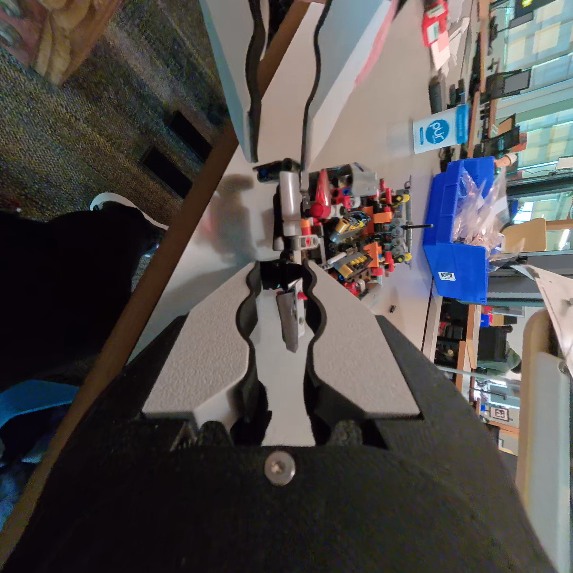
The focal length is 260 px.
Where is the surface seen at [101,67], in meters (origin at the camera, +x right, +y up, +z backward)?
(-0.517, 0.609, -0.719)

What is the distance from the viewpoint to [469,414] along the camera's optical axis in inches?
2.50

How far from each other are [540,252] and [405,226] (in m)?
0.848

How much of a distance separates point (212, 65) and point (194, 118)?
0.242 meters

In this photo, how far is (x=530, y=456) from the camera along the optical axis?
263 mm

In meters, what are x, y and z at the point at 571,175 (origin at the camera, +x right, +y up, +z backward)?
(0.892, 0.347, -0.834)

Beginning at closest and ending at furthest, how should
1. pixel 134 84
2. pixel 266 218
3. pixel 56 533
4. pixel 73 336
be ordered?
pixel 56 533 < pixel 266 218 < pixel 73 336 < pixel 134 84

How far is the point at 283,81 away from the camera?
18.2 cm

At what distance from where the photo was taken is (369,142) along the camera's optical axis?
30.3 cm

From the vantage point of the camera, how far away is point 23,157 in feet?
1.986

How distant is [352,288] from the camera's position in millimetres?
206

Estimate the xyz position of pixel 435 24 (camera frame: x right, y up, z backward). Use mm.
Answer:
(260, 459, -464)

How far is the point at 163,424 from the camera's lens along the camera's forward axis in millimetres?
59

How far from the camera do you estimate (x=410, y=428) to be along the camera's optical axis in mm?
60

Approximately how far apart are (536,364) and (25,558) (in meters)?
0.396

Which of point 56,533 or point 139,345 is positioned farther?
point 139,345

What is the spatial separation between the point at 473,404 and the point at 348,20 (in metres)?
4.533

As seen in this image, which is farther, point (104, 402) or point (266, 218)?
point (266, 218)

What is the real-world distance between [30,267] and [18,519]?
0.712ft

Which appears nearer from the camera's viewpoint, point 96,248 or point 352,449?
point 352,449

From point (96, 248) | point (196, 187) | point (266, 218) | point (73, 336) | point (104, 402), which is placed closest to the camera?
point (104, 402)

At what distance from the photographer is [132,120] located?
787 mm

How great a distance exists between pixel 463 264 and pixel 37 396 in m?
0.888
